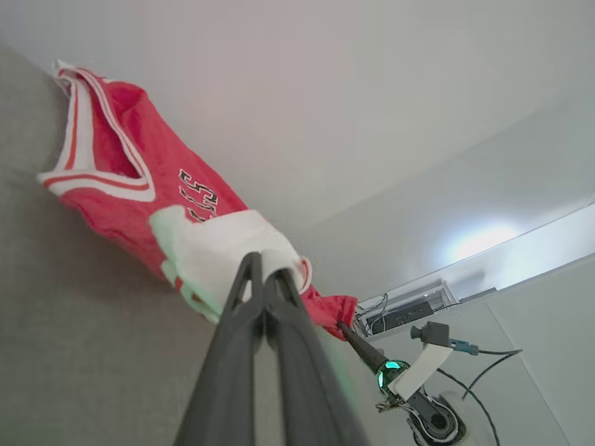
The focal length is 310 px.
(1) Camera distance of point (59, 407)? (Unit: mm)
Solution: about 121 mm
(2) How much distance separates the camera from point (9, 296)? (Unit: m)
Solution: about 0.123 m
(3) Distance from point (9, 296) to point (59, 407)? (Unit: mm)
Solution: about 54 mm
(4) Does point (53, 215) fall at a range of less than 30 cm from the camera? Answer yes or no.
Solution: yes
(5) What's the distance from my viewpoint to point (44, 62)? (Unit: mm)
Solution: about 297 mm
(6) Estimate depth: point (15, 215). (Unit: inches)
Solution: about 5.5 in
